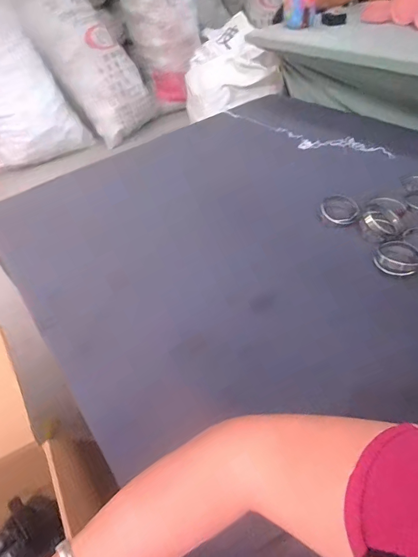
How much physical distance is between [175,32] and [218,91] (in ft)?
3.46

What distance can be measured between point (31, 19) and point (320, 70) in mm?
1580

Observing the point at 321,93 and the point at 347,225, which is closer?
the point at 347,225

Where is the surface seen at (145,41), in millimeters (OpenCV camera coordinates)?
(-385, -1434, 2169)

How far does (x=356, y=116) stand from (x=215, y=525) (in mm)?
1135

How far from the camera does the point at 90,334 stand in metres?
0.63

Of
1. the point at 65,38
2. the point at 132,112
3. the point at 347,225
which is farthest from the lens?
the point at 132,112

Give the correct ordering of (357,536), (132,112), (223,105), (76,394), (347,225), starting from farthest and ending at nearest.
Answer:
(132,112) → (223,105) → (347,225) → (76,394) → (357,536)

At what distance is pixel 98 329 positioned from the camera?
2.105ft

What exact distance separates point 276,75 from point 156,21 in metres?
1.29

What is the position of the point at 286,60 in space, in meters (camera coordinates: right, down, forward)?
(0.238, -0.671, 1.103)

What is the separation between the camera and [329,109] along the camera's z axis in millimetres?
1127

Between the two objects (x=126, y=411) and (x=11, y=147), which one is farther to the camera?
(x=11, y=147)

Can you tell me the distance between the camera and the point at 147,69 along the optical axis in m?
2.28

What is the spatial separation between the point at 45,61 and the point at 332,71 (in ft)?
5.30

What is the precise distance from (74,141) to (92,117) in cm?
17.0

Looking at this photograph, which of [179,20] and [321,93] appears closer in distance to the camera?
[321,93]

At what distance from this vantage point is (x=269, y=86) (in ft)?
3.95

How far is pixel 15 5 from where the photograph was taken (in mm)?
1769

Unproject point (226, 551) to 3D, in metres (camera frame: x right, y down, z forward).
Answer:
(0.016, 0.258, 0.339)

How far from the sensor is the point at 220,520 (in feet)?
0.87

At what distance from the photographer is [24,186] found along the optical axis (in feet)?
6.55

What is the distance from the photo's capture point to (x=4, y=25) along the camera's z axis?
6.021ft
